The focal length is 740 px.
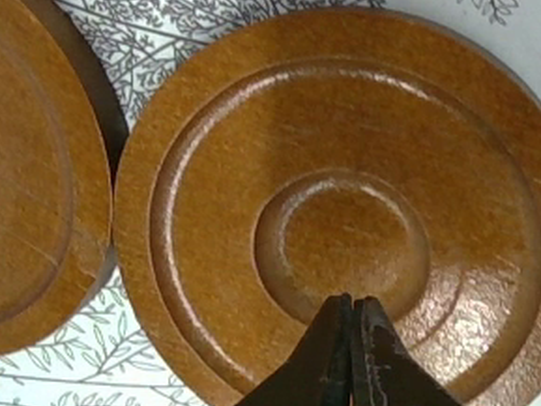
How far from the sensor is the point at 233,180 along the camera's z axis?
0.548 ft

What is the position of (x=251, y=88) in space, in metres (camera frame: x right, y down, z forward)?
(-0.004, -0.024, 0.156)

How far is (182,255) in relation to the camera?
0.581ft

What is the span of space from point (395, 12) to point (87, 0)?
7.1 centimetres

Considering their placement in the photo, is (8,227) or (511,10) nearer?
(511,10)

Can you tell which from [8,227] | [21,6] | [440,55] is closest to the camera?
[440,55]

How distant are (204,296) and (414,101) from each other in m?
0.069

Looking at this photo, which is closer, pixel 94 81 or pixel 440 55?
pixel 440 55

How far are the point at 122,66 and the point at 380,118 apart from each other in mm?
63

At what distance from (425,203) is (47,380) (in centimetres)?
12.4

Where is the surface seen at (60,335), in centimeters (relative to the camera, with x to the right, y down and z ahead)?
(-5.7, 3.7, 20.8)

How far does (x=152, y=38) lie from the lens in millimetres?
171

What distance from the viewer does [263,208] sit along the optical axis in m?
0.168

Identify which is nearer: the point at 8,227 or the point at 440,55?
the point at 440,55

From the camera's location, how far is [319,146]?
0.159 meters

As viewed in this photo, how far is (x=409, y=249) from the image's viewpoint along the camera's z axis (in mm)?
162

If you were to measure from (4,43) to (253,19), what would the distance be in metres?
0.056

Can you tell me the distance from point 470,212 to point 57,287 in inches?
4.07

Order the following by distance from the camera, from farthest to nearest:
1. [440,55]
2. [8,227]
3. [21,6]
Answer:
[8,227], [21,6], [440,55]

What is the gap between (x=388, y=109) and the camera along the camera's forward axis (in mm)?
151

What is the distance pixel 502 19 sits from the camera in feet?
0.484

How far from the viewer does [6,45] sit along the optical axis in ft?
0.560

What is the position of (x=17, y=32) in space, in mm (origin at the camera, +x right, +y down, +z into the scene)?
(-55, -37, 168)
